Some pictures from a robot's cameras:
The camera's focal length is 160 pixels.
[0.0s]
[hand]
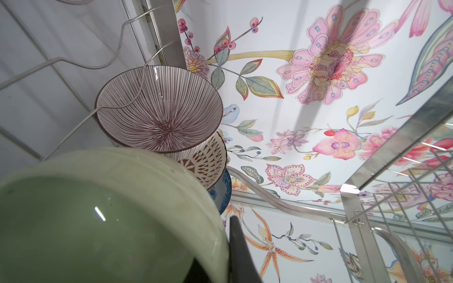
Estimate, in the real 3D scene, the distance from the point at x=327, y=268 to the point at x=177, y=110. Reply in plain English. Straight line: 633mm.
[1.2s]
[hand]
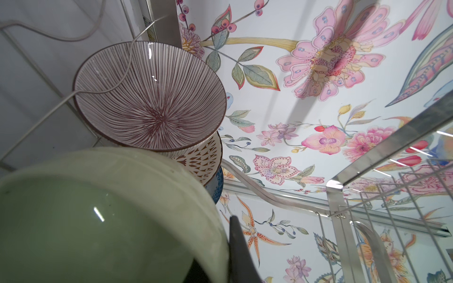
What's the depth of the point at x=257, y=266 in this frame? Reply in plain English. 503mm.
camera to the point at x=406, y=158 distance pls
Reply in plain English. The camera is 379mm from the point at x=406, y=158.
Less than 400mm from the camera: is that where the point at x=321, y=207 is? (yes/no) Yes
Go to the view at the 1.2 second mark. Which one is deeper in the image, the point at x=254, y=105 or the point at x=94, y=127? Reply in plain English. the point at x=254, y=105
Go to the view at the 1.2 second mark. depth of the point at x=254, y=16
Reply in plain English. Roughly 231mm.
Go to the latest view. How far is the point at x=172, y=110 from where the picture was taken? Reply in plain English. The point at x=172, y=110 sits about 170mm away.
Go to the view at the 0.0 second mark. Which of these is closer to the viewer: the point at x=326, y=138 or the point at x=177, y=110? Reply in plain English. The point at x=177, y=110 is closest.
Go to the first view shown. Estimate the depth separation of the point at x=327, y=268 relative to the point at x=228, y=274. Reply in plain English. Around 424mm, I think.
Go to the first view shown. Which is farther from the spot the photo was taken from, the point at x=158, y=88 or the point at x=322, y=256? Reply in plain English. I'd go with the point at x=322, y=256.
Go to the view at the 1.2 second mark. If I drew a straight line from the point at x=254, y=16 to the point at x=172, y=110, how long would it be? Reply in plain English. Roughly 181mm.
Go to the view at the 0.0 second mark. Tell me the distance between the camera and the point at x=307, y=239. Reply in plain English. Its depth is about 536mm.
